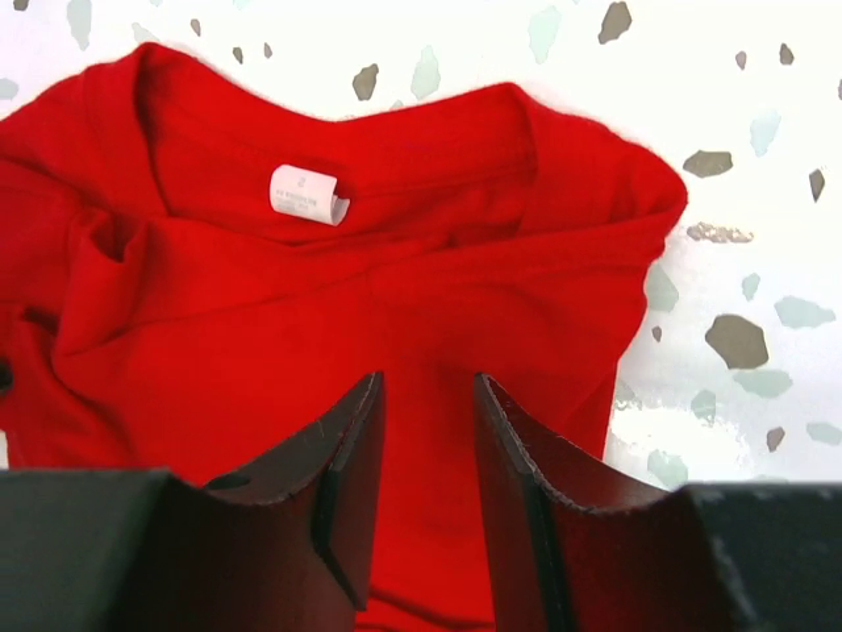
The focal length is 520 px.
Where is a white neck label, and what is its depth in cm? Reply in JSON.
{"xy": [299, 191], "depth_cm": 17.3}
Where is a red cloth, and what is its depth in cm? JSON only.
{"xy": [186, 323], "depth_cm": 20.3}
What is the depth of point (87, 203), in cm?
20.0
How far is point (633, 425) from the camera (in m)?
0.18
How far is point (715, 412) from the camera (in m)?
0.17
